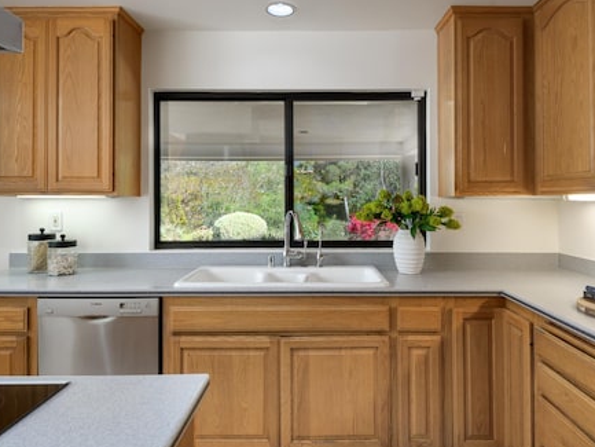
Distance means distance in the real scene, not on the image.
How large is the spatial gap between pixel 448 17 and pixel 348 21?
55cm

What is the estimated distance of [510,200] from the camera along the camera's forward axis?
268 cm

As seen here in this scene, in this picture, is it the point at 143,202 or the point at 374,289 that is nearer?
the point at 374,289

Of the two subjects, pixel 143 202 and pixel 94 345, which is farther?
pixel 143 202

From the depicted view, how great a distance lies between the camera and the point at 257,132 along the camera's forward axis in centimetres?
284

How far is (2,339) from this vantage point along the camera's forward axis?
217 cm

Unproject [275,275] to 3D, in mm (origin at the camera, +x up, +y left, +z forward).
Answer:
(-298, 125, 2625)

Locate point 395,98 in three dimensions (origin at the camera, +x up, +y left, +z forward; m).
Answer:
(0.79, -0.61, 2.77)

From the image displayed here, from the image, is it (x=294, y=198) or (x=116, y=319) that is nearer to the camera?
(x=116, y=319)

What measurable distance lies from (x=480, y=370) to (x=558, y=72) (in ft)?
4.78

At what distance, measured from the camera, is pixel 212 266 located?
273 cm

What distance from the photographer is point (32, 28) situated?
2396 mm

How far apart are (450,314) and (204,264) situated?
1.43m

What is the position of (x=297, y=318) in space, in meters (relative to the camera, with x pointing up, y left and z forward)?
(-0.44, 0.00, 2.14)

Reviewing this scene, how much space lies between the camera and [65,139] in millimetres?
2429

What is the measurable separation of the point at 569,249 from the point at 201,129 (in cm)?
231

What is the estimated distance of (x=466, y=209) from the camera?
2.71 m

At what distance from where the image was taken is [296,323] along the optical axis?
2.14m

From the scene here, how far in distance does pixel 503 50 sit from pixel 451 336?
1516 millimetres

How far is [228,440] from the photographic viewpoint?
7.13 ft

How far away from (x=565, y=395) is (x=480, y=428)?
0.66m
